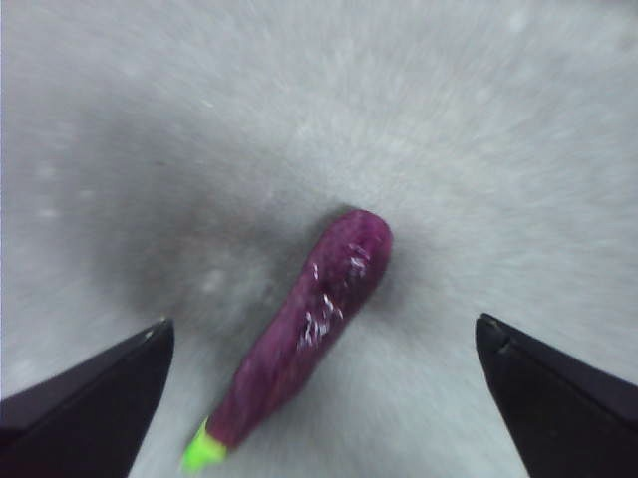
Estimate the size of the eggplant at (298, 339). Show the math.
True size ≈ 16.2 cm
Edges: (224, 457), (377, 216)
Size in pixels = √((377 - 224)² + (457 - 216)²) = 285 px
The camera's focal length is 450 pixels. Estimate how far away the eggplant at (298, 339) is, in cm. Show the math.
Distance from the camera = focal length · true size / size in pixels = 450 · 16.2 / 285 = 25.6 cm
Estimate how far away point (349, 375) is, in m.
0.268
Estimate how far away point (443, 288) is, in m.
0.264
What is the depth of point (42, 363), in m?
0.315
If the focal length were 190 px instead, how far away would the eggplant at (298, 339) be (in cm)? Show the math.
Distance from the camera = focal length · true size / size in pixels = 190 · 16.2 / 285 = 10.8 cm
